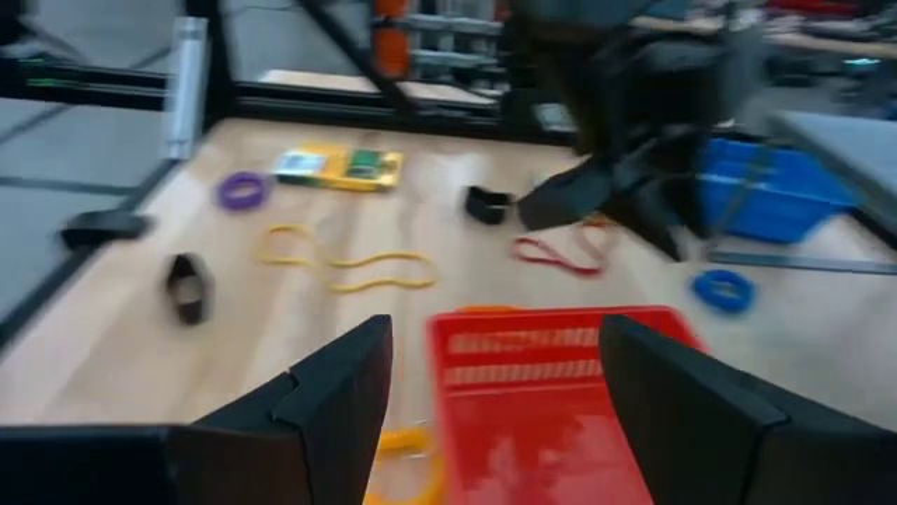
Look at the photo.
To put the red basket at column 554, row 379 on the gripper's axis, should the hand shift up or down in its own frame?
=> The gripper should go down.
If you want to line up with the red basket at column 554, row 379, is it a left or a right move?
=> Hmm, right.
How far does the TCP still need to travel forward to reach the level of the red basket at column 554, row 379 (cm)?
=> About 14.2 centimeters.
